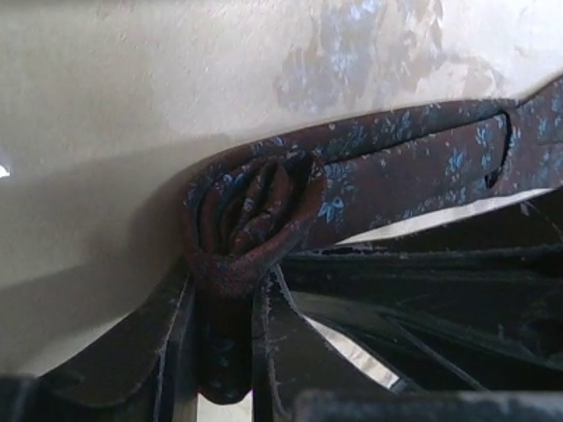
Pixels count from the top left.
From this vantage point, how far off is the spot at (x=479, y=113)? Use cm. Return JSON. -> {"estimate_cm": 31.8}
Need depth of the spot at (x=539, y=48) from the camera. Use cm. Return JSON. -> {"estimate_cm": 39.3}
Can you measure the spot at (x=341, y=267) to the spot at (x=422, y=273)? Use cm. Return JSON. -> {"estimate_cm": 2.3}
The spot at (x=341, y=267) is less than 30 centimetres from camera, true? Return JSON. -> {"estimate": true}
